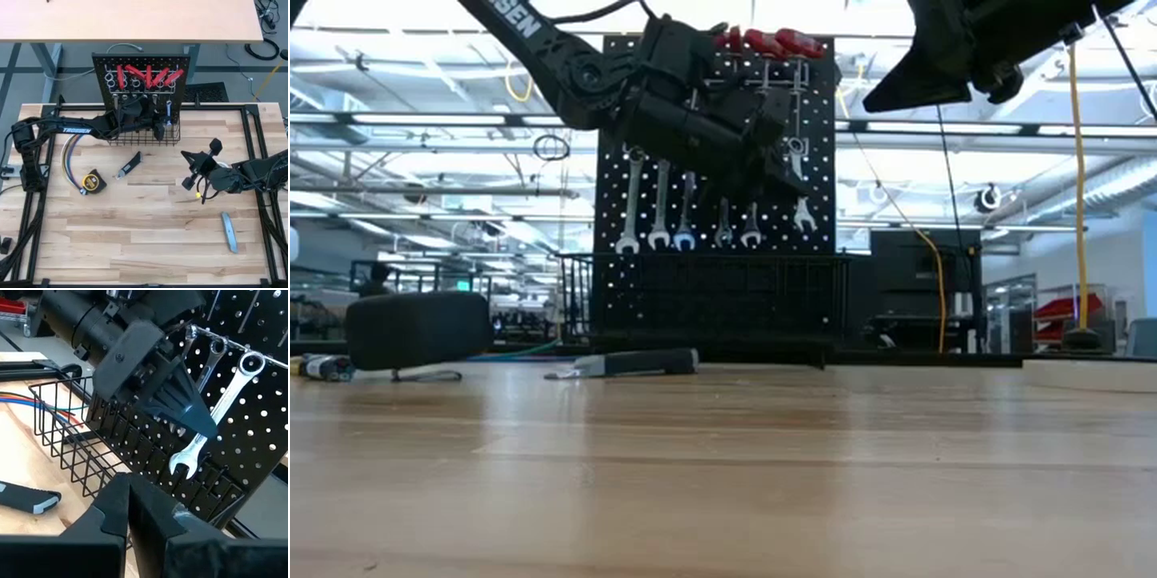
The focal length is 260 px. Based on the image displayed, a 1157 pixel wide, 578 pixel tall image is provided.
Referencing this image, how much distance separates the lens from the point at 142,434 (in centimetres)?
41.2

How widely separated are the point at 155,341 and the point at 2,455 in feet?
1.127

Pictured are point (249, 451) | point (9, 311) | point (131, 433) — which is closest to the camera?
point (249, 451)

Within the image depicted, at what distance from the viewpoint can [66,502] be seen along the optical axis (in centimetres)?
36.4

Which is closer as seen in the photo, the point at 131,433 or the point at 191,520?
the point at 191,520

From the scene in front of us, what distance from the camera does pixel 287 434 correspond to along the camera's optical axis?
281 millimetres

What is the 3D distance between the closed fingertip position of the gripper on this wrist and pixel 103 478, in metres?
0.287

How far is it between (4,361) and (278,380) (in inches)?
25.74

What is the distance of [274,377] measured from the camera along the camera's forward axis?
28.2 centimetres

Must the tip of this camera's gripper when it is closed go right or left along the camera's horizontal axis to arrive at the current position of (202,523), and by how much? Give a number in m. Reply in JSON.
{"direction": "right", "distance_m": 0.022}

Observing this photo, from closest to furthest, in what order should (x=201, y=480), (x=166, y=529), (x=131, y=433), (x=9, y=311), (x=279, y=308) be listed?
(x=166, y=529) → (x=279, y=308) → (x=201, y=480) → (x=131, y=433) → (x=9, y=311)

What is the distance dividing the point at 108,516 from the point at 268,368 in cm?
27.1

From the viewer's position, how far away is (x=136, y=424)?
0.420 meters

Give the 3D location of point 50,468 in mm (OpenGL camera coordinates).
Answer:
(-154, -56, -409)

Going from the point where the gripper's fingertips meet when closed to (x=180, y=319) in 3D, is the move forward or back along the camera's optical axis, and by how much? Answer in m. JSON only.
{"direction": "forward", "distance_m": 0.129}

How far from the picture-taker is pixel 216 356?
0.310m

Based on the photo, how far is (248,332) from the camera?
0.950 feet

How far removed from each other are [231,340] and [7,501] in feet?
1.082

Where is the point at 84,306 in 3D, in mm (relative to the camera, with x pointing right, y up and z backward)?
(-53, 114, -224)

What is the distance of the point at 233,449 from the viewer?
0.320 metres

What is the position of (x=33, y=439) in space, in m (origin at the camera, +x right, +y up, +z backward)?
(-0.203, -0.011, -0.447)

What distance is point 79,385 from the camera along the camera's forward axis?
65.9 centimetres

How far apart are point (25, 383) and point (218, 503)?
512 millimetres

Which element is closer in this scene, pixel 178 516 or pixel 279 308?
pixel 178 516

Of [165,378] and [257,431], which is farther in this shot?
[257,431]

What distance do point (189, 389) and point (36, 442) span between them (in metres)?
0.323

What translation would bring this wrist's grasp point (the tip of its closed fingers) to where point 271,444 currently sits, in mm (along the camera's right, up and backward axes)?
(138, 8, -183)
